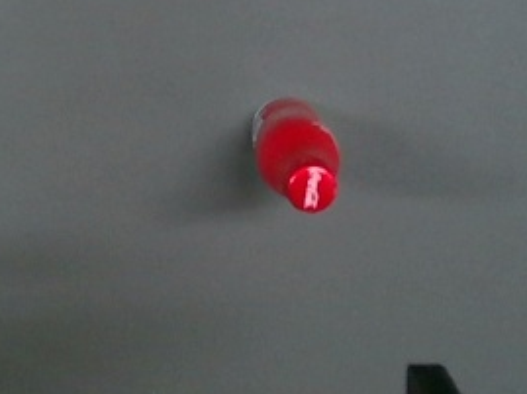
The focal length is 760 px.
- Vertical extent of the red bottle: 20 centimeters
